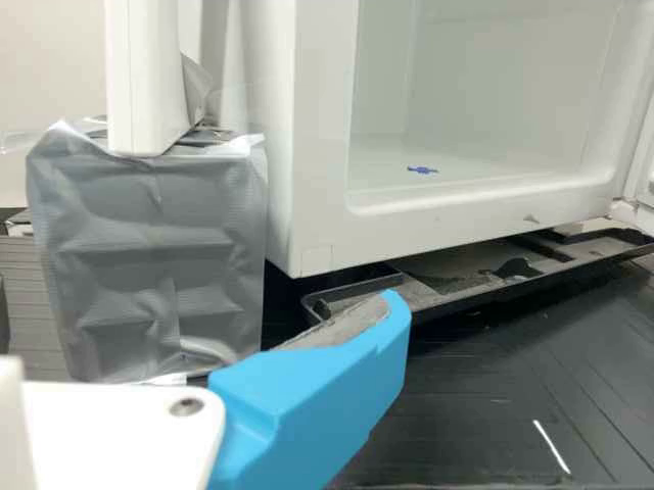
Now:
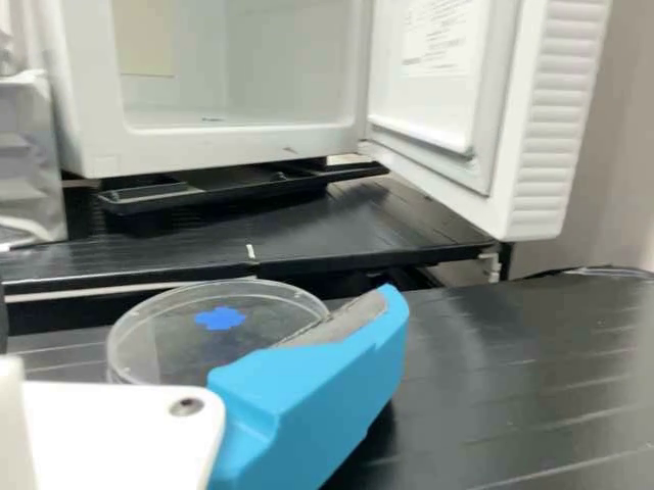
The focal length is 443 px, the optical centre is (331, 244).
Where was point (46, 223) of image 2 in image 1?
[237, 344]
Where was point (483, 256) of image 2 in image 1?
out of view
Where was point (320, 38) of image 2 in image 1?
[568, 57]
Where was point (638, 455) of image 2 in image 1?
out of view
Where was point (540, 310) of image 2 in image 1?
out of view
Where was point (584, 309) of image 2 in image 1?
out of view
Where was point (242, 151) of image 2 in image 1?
[475, 226]
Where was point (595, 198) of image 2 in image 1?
out of view
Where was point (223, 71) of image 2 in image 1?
[403, 93]
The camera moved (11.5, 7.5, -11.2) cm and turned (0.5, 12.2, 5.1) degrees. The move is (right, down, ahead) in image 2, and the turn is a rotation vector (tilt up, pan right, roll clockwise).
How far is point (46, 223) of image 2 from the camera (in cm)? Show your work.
Same point in image 1: (237, 344)
Lens distortion: small
With the camera's turn undone = (237, 344) rotated by (-0.5, -12.2, -5.1) degrees = (142, 368)
Disparity in y = 368 - 223 = 145 px
Pixels from centre = 368 - 244 = 124 px
Depth = (focal length * move down - pixels from centre * move ahead) / disparity = (443 * 7.5 - 124 * (-11.2)) / 145 = (3322.5 - (-1388.8)) / 145 = 4711.3 / 145 = 32.5 cm
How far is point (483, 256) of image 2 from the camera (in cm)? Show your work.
Same point in image 1: out of view, so can't triangulate
Depth by eye ≈ 34.2 cm
